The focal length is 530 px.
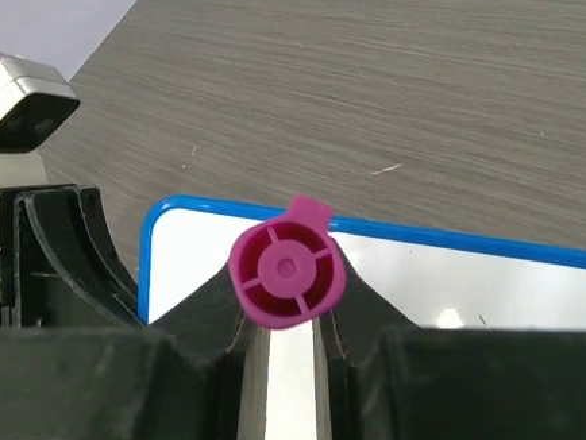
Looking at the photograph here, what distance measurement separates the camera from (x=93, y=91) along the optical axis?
0.587 meters

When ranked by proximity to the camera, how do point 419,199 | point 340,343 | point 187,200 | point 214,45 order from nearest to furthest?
point 340,343 < point 187,200 < point 419,199 < point 214,45

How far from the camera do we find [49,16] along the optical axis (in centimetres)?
62.8

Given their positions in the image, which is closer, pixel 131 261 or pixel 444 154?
pixel 444 154

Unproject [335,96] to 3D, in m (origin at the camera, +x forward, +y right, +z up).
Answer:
(0.452, 0.037, 0.107)

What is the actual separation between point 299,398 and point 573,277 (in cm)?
12.7

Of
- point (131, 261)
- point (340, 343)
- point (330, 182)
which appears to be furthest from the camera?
point (131, 261)

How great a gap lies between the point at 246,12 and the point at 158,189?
22.1cm

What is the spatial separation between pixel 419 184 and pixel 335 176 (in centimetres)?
6.6

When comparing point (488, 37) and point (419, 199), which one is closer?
point (419, 199)

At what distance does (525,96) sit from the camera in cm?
38.3

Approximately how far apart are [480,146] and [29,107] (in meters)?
0.291

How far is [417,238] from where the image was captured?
0.651ft

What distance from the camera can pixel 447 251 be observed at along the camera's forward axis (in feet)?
0.636

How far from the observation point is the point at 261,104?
0.479 m

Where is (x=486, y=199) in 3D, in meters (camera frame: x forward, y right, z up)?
(0.357, 0.132, 0.014)

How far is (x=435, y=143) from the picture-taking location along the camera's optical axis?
0.393m

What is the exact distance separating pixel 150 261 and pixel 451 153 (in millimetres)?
240

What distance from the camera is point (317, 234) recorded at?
0.085 meters

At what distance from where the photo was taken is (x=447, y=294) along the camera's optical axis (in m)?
0.197

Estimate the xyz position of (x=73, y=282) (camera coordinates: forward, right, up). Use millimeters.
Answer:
(237, -97, -27)

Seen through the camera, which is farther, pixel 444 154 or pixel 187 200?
pixel 444 154

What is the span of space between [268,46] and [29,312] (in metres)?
0.361
